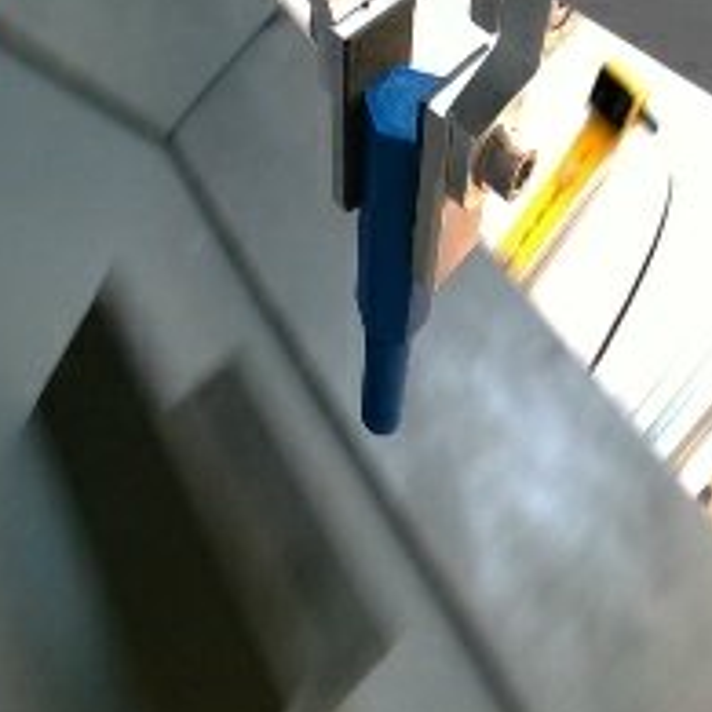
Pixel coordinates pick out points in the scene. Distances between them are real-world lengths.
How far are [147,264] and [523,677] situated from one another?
0.30m

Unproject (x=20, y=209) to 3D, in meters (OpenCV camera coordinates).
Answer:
(-0.164, -0.054, 0.279)

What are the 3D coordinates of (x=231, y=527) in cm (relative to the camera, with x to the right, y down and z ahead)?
(-3.5, 3.6, 16.2)

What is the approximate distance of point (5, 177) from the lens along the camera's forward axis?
287 mm

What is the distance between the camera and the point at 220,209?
0.49 meters

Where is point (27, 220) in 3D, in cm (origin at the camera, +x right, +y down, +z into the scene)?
(-16.0, -5.0, 27.8)

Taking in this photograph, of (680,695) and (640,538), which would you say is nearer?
(680,695)

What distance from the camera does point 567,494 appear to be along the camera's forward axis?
404mm

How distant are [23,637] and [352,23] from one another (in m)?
0.14

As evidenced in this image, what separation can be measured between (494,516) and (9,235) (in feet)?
1.02

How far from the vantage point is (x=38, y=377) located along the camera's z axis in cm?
21.8

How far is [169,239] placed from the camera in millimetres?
399

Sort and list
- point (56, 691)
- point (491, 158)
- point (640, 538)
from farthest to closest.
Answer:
point (640, 538), point (56, 691), point (491, 158)

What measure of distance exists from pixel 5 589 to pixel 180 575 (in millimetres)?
47

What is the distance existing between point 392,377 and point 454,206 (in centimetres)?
6.4

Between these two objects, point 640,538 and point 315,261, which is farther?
point 315,261

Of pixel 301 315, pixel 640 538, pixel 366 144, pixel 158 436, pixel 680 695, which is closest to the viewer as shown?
pixel 366 144

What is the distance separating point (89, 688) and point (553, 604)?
293mm

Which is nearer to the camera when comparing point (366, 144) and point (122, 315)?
point (366, 144)

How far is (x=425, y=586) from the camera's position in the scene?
36.4 cm

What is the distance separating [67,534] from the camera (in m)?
0.19

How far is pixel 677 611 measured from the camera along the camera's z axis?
37.5cm

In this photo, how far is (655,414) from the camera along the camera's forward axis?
0.51 meters
